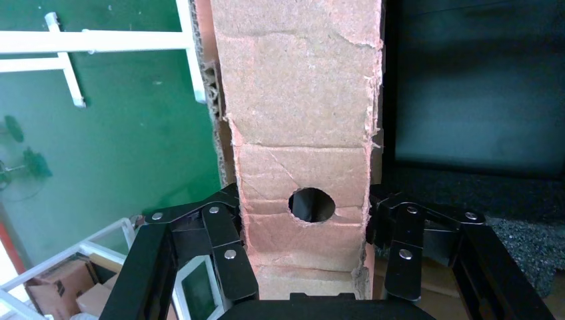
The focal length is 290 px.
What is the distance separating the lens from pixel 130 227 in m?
1.96

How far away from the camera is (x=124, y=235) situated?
193.1 centimetres

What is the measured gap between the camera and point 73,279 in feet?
4.54

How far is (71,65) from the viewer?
5.598 ft
